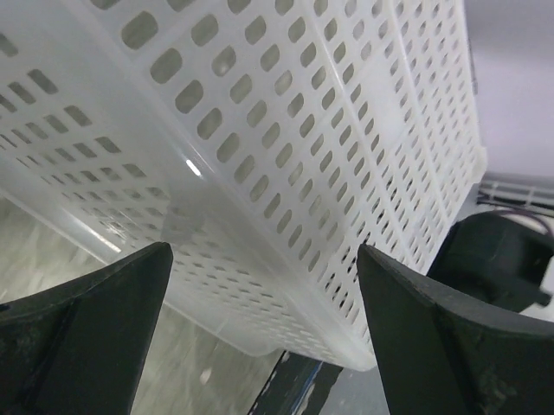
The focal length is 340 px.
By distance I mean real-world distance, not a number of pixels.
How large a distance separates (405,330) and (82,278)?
0.094 m

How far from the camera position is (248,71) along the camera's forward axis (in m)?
0.109

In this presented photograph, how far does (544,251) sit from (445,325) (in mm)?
269

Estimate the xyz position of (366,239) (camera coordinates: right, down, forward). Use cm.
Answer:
(4.4, 1.5, 16.6)

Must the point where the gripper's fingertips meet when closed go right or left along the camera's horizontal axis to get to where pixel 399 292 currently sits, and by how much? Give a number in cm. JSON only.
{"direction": "right", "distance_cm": 3.4}

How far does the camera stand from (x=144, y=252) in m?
0.125

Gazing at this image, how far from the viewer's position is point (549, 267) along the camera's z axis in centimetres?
26.4

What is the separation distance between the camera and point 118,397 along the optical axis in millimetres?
101

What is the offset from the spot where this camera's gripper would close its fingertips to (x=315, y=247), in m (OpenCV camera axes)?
(0.016, -0.002, -0.002)

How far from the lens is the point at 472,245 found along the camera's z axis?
28.3cm

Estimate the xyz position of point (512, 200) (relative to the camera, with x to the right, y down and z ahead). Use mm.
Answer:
(428, -18, 606)

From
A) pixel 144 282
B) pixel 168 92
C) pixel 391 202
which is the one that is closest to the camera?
pixel 168 92

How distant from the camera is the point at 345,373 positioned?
39.9cm

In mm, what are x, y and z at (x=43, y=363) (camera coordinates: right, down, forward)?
(-48, 32, 69)

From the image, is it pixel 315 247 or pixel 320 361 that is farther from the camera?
pixel 320 361

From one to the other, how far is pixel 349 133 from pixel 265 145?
0.038 m

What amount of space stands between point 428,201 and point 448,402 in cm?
15.3

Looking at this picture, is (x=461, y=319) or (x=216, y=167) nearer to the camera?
(x=461, y=319)

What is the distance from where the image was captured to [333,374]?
14.90 inches

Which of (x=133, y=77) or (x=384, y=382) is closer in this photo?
(x=133, y=77)

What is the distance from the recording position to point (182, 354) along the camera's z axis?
23.2 centimetres

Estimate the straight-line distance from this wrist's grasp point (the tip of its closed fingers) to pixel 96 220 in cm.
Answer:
9.4

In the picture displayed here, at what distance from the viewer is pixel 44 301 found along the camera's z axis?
0.267 ft

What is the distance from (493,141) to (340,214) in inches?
20.76

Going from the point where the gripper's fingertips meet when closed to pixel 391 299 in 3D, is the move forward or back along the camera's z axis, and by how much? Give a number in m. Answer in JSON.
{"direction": "back", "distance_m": 0.045}

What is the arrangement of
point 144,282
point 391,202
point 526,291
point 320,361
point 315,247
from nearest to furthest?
point 144,282, point 315,247, point 391,202, point 526,291, point 320,361

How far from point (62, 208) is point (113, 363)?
0.098m
